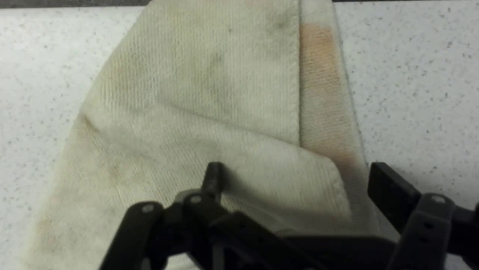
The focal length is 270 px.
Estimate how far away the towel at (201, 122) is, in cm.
17.4
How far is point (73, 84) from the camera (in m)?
0.187
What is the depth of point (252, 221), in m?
0.094
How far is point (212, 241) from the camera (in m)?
0.096
